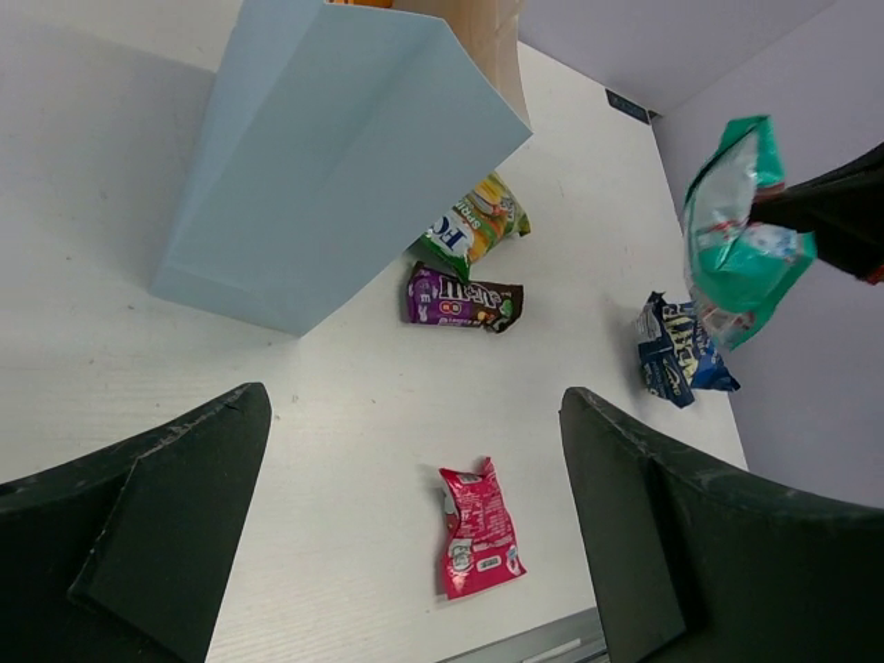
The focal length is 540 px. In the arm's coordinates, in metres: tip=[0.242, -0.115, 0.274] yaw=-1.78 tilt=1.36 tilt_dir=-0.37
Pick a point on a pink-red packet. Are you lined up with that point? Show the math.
Pink-red packet: pixel (479, 558)
Where the gripper would land if lowered vertically: (184, 498)
Error right in the picture ≈ 0.233 m
Error up in the picture ≈ -0.029 m
Picture right, in the arm's axes = (cos(yaw), sin(yaw)) = (cos(-1.78), sin(-1.78)) = (-0.208, -0.978)
Picture up, in the arm's axes = (-sin(yaw), cos(yaw)) = (0.978, -0.208)
Move = error right · picture right + error up · picture up = 0.233 · (-0.208, -0.978) + (-0.029) · (0.978, -0.208) = (-0.077, -0.222) m
Target = tip + move = (0.242, -0.115) + (-0.077, -0.222) = (0.165, -0.337) m
Distance to move = √((-0.077)² + (-0.222)²) = 0.235 m
Lined up (within 0.02 m)? 0.235 ≥ 0.02, so no
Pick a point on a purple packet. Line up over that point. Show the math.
Purple packet: pixel (439, 300)
Where the gripper would land if lowered vertically: (184, 498)
Error right in the picture ≈ 0.182 m
Error up in the picture ≈ 0.188 m
Picture right, in the arm's axes = (cos(yaw), sin(yaw)) = (cos(-1.78), sin(-1.78)) = (-0.208, -0.978)
Picture up, in the arm's axes = (-sin(yaw), cos(yaw)) = (0.978, -0.208)
Move = error right · picture right + error up · picture up = 0.182 · (-0.208, -0.978) + 0.188 · (0.978, -0.208) = (0.146, -0.217) m
Target = tip + move = (0.242, -0.115) + (0.146, -0.217) = (0.388, -0.332) m
Distance to move = √(0.146² + (-0.217)²) = 0.262 m
Lined up before moving (within 0.02 m)? 0.262 ≥ 0.02, so no
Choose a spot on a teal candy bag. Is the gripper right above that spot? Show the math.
Teal candy bag: pixel (743, 265)
Where the gripper would land if lowered vertically: (184, 498)
Error right in the picture ≈ 0.262 m
Error up in the picture ≈ 0.143 m
Picture right, in the arm's axes = (cos(yaw), sin(yaw)) = (cos(-1.78), sin(-1.78)) = (-0.208, -0.978)
Picture up, in the arm's axes = (-sin(yaw), cos(yaw)) = (0.978, -0.208)
Move = error right · picture right + error up · picture up = 0.262 · (-0.208, -0.978) + 0.143 · (0.978, -0.208) = (0.085, -0.286) m
Target = tip + move = (0.242, -0.115) + (0.085, -0.286) = (0.327, -0.401) m
Distance to move = √(0.085² + (-0.286)²) = 0.298 m
Lined up (within 0.02 m)? 0.298 ≥ 0.02, so no
